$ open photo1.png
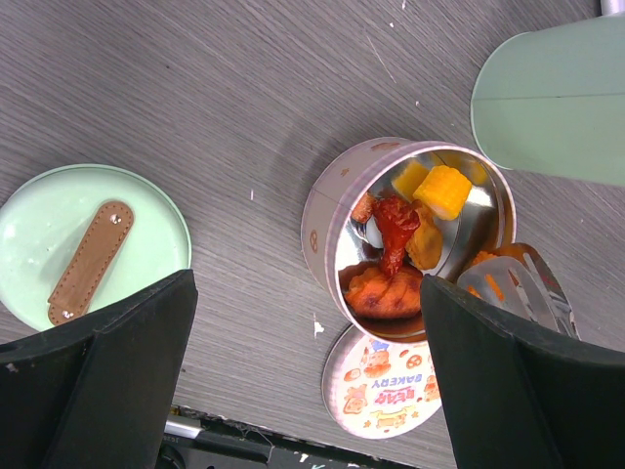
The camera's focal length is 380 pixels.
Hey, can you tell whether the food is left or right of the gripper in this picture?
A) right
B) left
A
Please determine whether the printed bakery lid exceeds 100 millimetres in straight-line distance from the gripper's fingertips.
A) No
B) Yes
B
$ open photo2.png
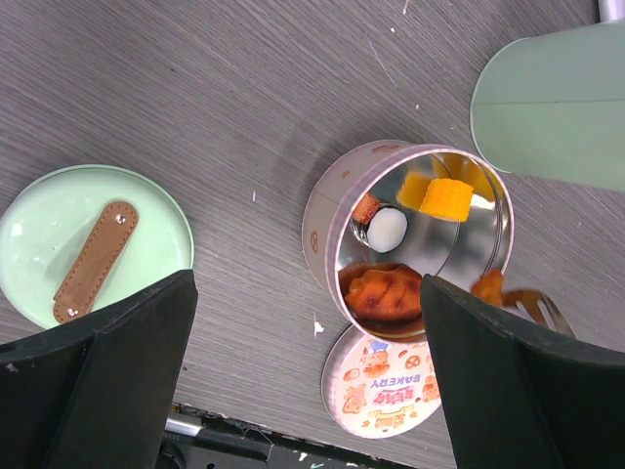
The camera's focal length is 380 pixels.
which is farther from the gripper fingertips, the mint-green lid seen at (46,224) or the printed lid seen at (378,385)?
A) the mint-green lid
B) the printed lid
B
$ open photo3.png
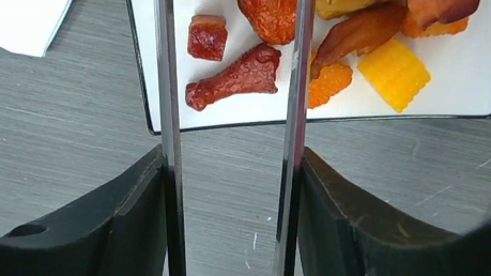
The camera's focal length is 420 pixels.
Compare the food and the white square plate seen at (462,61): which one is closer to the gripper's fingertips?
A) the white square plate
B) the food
B
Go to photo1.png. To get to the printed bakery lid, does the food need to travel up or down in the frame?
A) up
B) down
B
